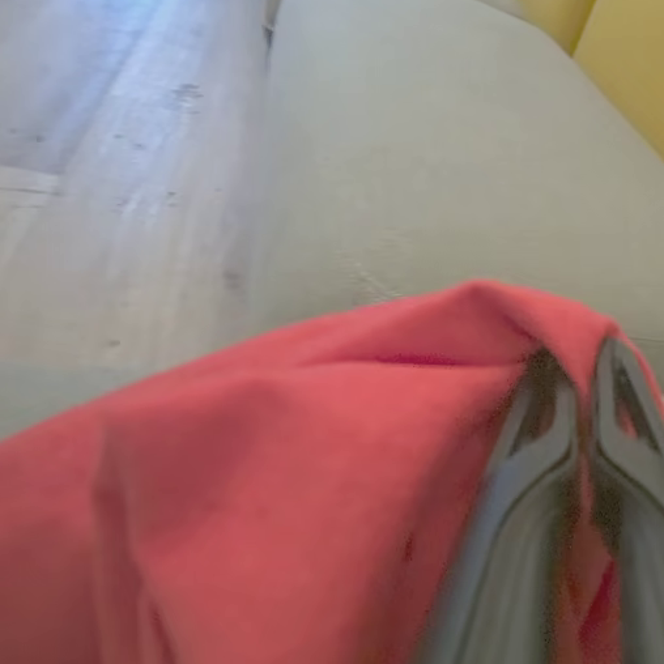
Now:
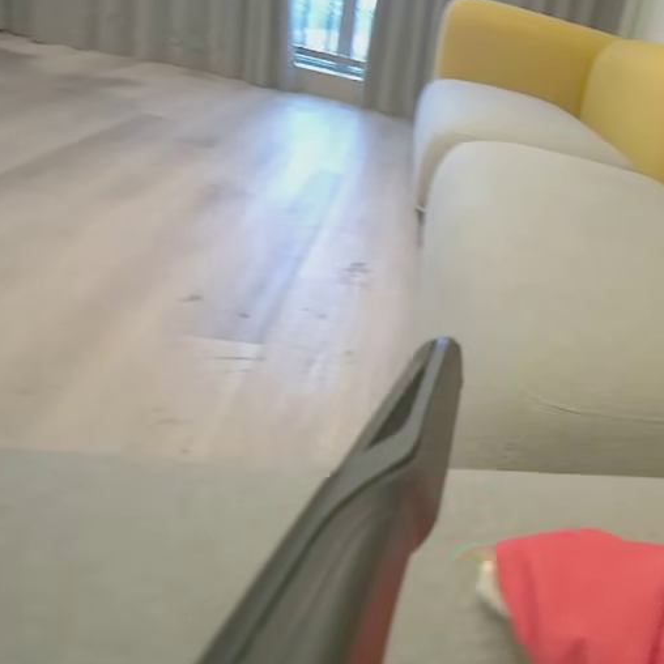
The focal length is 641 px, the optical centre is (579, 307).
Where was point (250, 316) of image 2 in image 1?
[46, 140]
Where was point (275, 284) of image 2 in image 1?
[80, 101]
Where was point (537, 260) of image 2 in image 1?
[396, 119]
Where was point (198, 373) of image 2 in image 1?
out of view
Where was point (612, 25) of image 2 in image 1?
out of view
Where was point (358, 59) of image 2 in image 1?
out of view
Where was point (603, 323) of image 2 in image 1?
[463, 205]
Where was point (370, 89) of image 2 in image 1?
out of view
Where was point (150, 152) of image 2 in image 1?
out of view
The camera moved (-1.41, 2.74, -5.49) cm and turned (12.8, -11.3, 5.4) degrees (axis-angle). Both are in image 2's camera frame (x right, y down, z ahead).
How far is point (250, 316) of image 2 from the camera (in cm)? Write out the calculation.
In image 1: (46, 140)
Lens distortion: too large to triangulate
Depth by eye ≈ 116.7 cm
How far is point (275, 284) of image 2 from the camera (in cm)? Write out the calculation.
In image 1: (80, 101)
Lens distortion: too large to triangulate
Depth by eye ≈ 130.6 cm
